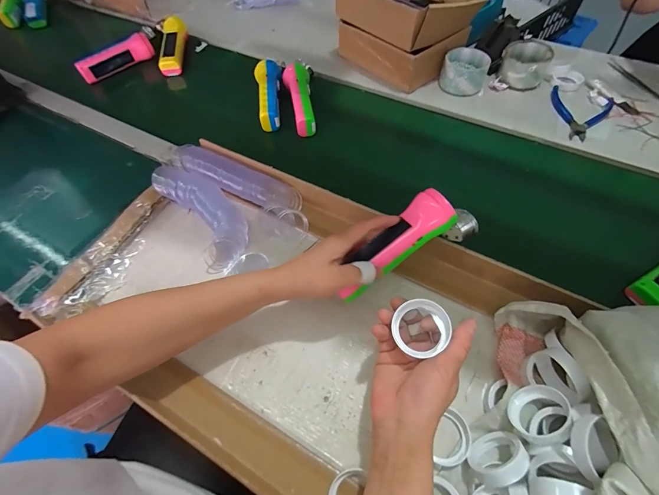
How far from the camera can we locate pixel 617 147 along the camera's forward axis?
56.8cm

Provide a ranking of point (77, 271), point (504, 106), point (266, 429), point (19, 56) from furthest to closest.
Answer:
point (19, 56), point (504, 106), point (77, 271), point (266, 429)

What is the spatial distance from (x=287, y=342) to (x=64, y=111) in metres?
0.681

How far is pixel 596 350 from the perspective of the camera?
0.293 m

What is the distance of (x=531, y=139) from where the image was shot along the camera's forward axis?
594 millimetres

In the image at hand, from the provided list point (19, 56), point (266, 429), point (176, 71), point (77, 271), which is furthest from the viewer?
point (19, 56)

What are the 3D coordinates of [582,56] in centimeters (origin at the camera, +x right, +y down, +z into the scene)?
(54.3, -41.0, 71.9)

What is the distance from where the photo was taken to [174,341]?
331 mm

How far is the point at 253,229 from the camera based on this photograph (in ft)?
1.633

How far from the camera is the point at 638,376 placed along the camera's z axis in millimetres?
269

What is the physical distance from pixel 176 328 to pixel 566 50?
3.012 ft

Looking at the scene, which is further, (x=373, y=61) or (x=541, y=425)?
(x=373, y=61)

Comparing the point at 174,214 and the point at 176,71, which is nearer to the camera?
the point at 174,214

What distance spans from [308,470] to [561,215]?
0.494 metres

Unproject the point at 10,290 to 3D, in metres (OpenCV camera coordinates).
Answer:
(-0.452, 0.062, 0.474)

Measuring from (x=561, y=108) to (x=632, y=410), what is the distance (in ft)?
1.890

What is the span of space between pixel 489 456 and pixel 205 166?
52.7cm

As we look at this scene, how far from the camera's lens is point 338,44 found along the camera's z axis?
730 mm

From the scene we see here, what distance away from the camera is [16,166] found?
62.1cm

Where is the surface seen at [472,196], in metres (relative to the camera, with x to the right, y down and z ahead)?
(0.226, -0.080, 0.529)

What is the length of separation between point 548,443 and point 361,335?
0.204 m

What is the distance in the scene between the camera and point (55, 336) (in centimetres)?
28.9

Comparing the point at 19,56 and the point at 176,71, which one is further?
the point at 19,56
